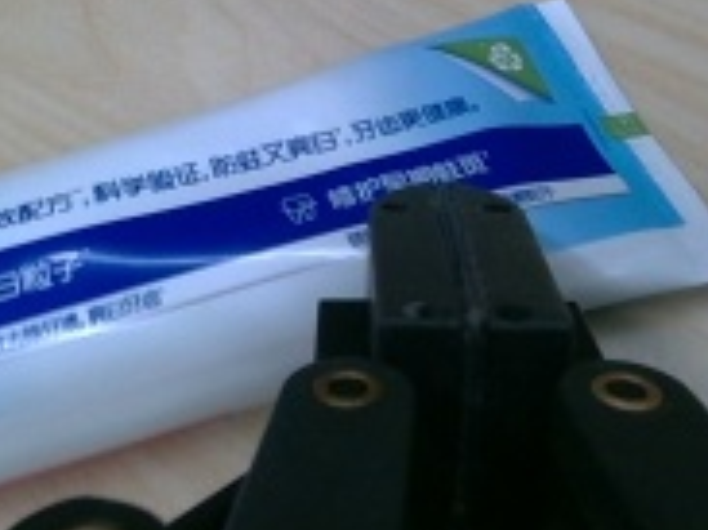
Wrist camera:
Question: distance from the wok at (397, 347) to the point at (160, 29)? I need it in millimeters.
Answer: This image doesn't seem to have a wok in it.

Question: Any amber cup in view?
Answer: no

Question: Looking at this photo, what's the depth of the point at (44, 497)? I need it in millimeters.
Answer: around 125 millimeters

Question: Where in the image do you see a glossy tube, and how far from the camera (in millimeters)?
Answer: (118, 249), 111 millimeters

